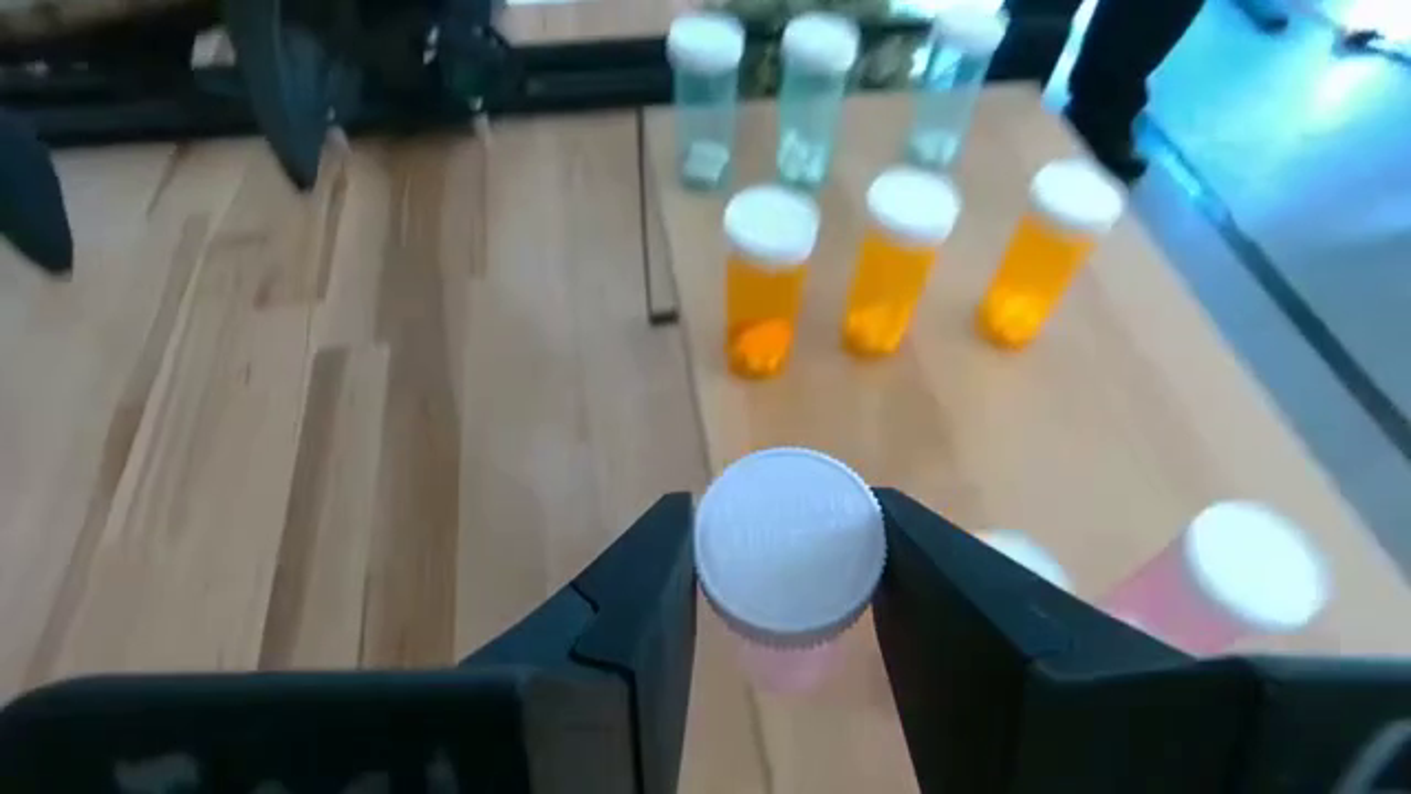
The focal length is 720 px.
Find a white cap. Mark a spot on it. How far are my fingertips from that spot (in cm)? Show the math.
Where the fingertips would meet: pixel (789, 518), depth ≈ 10.9 cm
White cap: pixel (790, 537), depth ≈ 9.3 cm
Forward = object depth − fingertip depth = 9.3 − 10.9 = -1.6 cm
Right of the fingertips ≈ -0.1 cm
Down from the fingertips ≈ 0.0 cm
Total distance = √(forward² + right² + down²) = √((-1.6)² + (-0.1)² + 0.0²) = 1.6 cm
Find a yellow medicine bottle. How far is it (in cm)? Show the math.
Location: (772, 212)
Opposite edges: (726, 281), (803, 281)
Size in the image = 803 − 726 = 77 px
Physical size ≈ 2.3 cm
Depth = focal length × physical size / size in the image = 720 × 2.3 / 77 = 21.5 cm
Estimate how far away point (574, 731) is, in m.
0.04
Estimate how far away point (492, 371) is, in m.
0.42
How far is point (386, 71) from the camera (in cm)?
52.5
